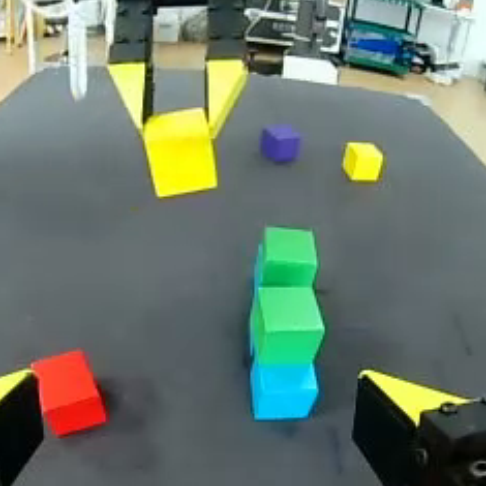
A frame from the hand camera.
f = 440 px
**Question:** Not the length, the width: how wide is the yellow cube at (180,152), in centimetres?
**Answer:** 3.1 cm

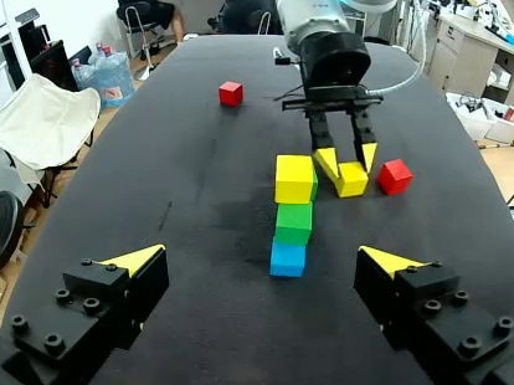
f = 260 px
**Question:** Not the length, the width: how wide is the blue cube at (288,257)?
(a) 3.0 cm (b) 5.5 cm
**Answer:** a

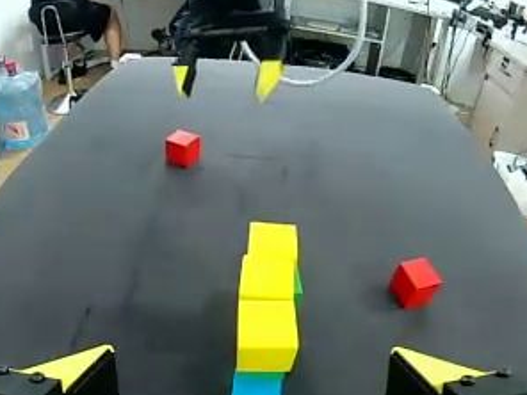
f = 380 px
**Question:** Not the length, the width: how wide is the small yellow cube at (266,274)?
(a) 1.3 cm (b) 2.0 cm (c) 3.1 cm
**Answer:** c

